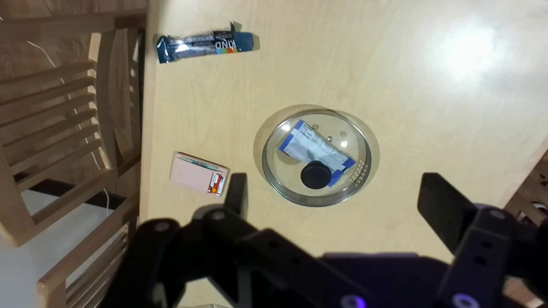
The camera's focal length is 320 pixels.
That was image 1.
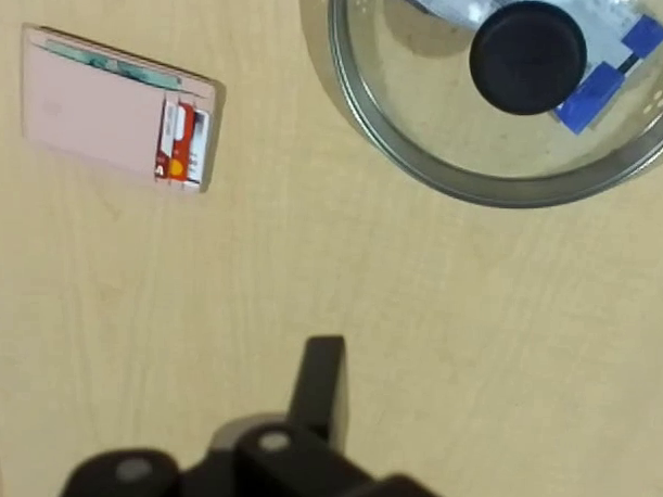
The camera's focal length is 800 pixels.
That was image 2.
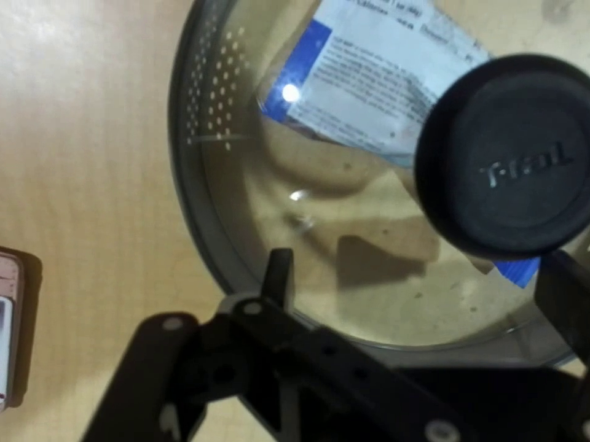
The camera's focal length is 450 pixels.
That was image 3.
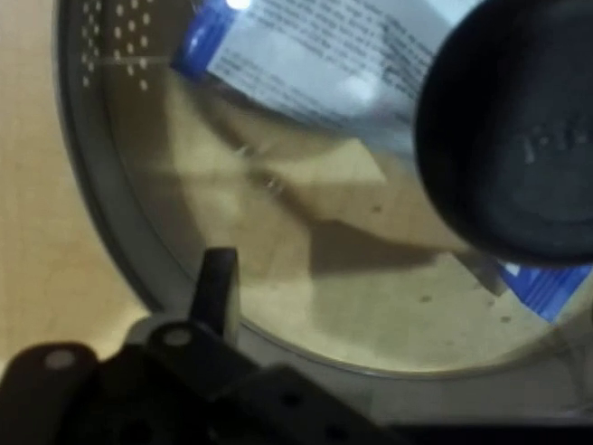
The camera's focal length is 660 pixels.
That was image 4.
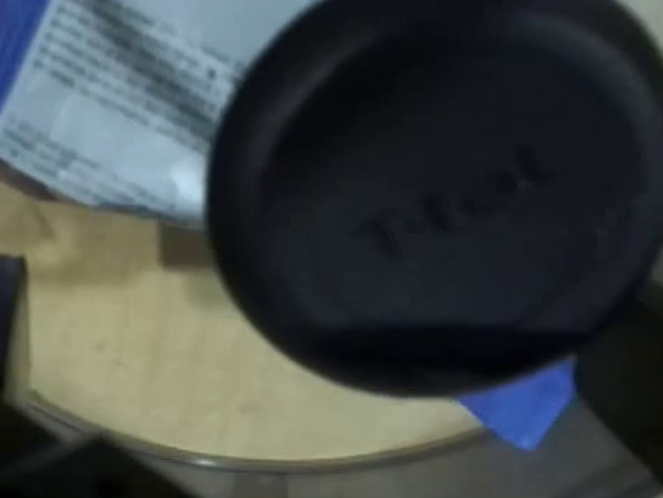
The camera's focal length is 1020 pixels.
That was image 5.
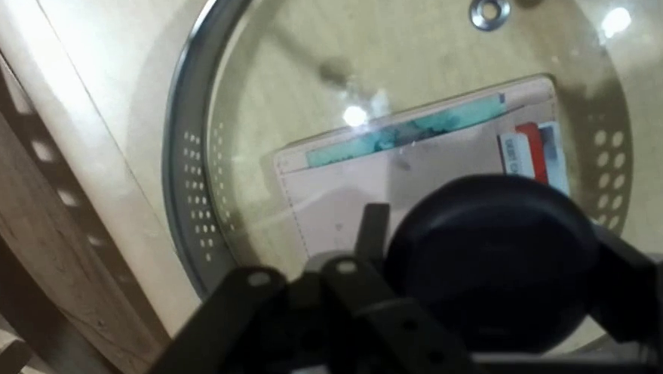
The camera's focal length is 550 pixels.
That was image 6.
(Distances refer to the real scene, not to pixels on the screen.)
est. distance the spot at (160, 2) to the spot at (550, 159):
6.3 inches
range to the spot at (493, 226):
5.2 inches
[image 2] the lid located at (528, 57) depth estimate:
14.4 inches
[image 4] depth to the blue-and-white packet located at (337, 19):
6.5 inches
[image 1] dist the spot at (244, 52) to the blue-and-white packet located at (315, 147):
8.4 inches
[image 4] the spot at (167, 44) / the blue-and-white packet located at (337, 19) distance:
2.0 inches
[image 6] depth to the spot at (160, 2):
8.1 inches
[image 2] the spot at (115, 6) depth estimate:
18.7 inches
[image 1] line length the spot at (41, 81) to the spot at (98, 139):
8.9 inches
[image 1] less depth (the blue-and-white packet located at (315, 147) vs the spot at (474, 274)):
the spot at (474, 274)
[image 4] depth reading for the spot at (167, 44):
7.3 inches
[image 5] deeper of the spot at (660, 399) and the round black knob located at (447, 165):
the spot at (660, 399)
